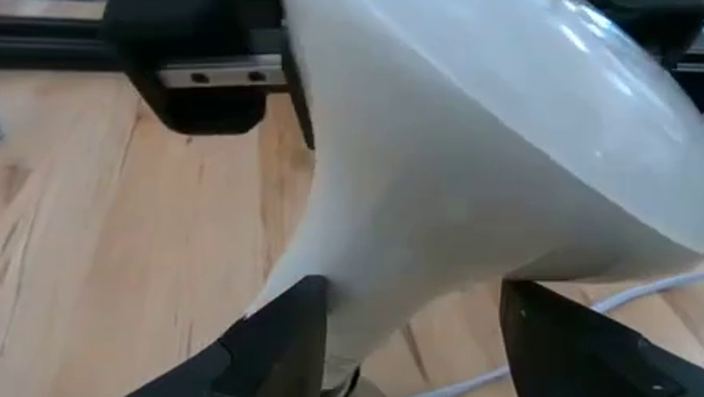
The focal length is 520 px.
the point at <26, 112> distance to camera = 38.3 cm
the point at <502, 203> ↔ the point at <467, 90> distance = 1.8 cm
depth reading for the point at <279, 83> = 19.4 cm
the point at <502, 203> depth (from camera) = 7.9 cm
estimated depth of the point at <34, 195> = 31.0 cm
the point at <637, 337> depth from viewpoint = 7.3 cm
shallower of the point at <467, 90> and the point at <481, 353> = The point at <467, 90>
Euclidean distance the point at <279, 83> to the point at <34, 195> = 20.2 cm
